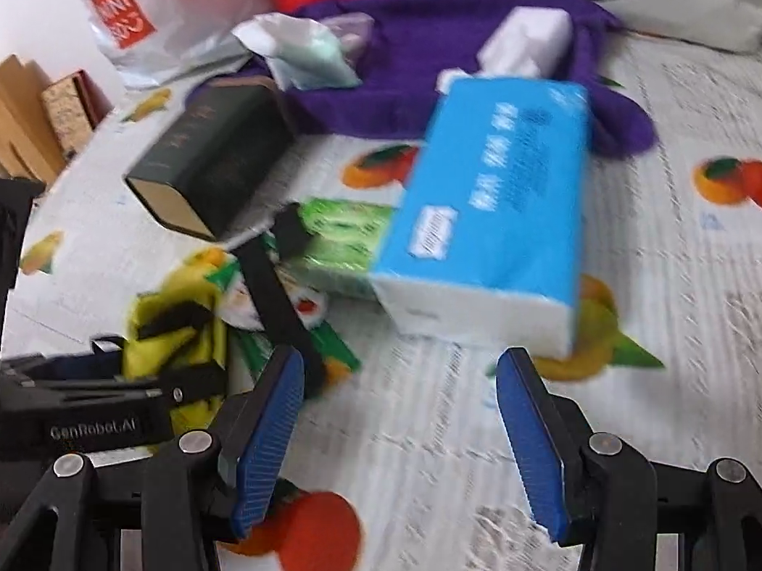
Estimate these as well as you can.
Between the white plastic bag near 163,0 and the blue tissue box, the lens is nearest to the blue tissue box.
Width-wise, the blue tissue box comes in at 8 centimeters.
Along the camera's viewing axis, the purple towel near 425,32 is 44 centimeters out.
